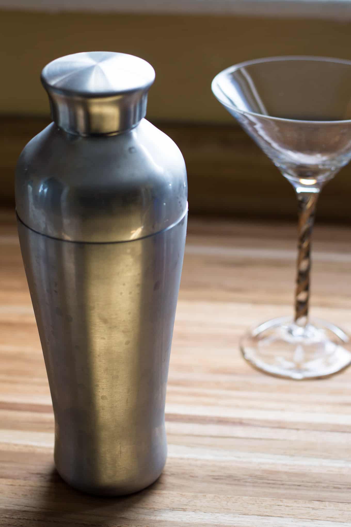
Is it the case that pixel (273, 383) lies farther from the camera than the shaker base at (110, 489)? yes
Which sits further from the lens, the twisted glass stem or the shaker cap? The twisted glass stem is the more distant one.
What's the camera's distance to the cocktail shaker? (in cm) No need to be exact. Its depth is about 47 cm.
